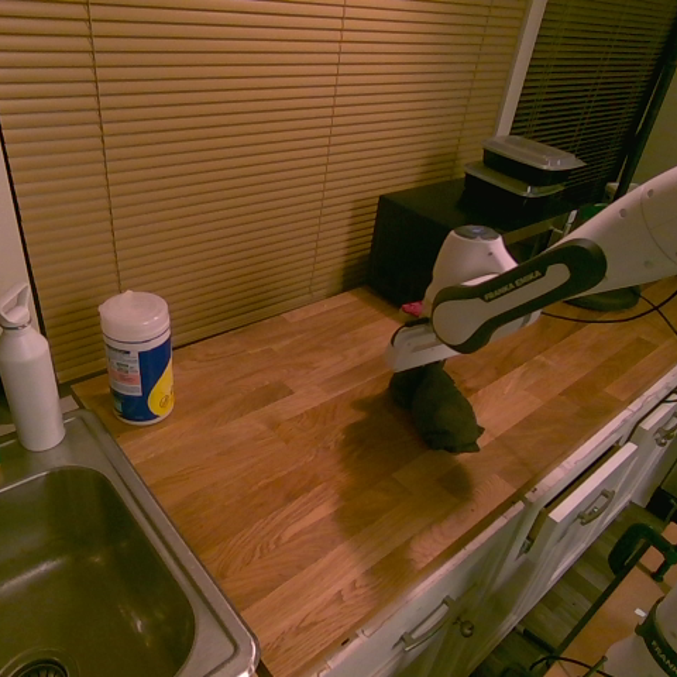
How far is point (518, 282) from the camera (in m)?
0.699
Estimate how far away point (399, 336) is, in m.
0.930
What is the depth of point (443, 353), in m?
0.993
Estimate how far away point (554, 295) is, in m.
0.671
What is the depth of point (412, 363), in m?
0.969
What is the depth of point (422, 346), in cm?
95.5
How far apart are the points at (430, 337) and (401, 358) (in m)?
0.061
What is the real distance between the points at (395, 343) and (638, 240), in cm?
40.1
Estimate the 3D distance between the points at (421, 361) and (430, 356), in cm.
2.1
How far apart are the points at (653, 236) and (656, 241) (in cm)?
0.7
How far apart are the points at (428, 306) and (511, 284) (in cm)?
23.1
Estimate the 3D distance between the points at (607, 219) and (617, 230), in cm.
2.0
